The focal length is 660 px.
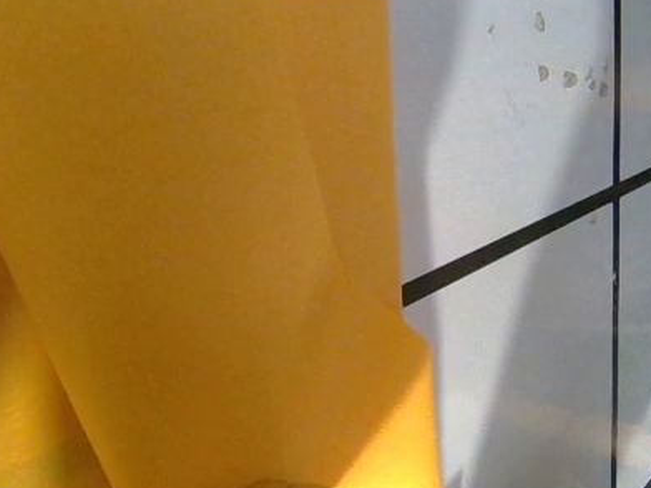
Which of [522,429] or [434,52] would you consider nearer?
[434,52]

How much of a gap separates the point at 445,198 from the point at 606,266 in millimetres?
75

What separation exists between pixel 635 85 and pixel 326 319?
0.399 ft

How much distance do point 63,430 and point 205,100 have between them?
0.039 m

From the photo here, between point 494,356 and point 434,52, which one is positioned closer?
point 434,52

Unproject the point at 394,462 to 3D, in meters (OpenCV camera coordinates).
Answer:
(0.011, 0.035, 0.105)

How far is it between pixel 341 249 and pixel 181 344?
3.1 centimetres

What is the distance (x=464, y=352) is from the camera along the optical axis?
0.126 m

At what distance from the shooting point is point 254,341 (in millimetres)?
82

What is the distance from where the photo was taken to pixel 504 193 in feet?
0.430

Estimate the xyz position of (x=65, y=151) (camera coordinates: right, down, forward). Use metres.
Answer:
(-0.025, -0.009, 0.061)

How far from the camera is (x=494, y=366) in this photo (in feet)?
0.441

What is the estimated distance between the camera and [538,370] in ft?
0.490

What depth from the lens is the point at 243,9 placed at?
7.5cm

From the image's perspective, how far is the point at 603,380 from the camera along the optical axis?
0.177m

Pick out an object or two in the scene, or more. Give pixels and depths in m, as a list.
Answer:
- paper [125, 208]: 0.067 m

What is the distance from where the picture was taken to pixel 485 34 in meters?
0.121

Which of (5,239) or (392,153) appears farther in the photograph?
(392,153)
